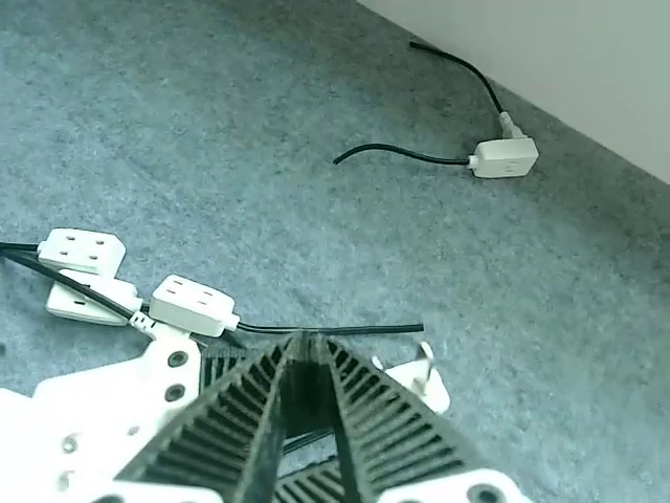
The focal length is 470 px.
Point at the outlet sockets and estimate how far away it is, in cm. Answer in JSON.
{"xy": [192, 305], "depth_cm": 29.2}
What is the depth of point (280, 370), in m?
0.111
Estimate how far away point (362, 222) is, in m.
0.373
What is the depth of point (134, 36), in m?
0.425
